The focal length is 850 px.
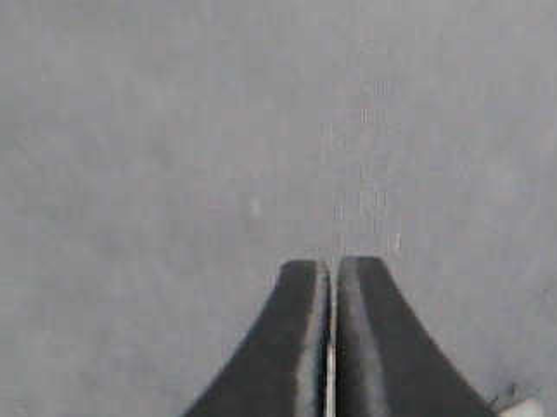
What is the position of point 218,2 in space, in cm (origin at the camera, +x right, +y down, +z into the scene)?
(-3.2, -11.1, 45.4)

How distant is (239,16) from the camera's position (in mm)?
452

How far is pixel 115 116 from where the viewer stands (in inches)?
17.18

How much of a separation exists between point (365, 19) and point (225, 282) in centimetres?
15.8

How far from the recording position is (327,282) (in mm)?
120

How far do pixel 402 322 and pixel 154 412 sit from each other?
1.023 feet

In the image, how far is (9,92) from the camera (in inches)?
17.38

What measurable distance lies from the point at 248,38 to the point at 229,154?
0.215 ft

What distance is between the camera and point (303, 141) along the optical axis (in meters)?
0.431

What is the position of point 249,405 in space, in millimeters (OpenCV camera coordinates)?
(-3, 19, 86)

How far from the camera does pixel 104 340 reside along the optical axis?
0.407m

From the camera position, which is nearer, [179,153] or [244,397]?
[244,397]

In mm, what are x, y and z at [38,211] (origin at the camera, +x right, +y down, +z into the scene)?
(-115, 1, 424)

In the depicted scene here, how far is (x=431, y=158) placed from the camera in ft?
1.402

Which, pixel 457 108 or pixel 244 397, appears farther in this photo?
pixel 457 108

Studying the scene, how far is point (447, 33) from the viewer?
44.7 centimetres

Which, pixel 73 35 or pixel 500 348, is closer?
pixel 500 348

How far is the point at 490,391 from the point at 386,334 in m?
0.315

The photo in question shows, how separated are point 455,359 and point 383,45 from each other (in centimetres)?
16.3

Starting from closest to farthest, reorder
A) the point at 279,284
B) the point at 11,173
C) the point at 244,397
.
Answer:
the point at 244,397 < the point at 279,284 < the point at 11,173

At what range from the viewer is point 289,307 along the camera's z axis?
0.109m

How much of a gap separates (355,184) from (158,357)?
12.3cm

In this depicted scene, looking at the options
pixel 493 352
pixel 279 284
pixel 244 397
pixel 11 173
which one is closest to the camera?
pixel 244 397
